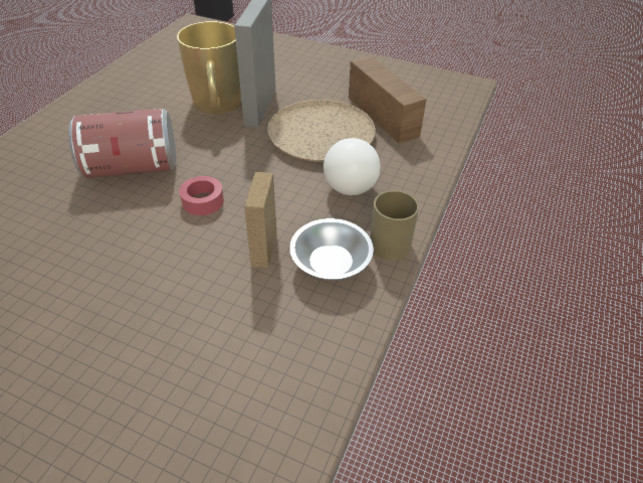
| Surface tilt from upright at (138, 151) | 17 deg |
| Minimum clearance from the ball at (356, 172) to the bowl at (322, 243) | 52 mm |
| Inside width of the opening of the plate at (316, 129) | 143 mm |
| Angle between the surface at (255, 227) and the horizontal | 90 deg |
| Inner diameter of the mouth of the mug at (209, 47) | 80 mm |
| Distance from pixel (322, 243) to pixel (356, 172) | 91 mm |
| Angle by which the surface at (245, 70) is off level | 90 deg |
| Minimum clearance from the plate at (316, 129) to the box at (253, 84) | 16 mm |
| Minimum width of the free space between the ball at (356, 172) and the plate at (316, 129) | 18 mm |
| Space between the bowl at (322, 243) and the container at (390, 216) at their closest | 7 mm |
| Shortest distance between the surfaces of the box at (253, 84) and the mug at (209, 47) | 15 mm |
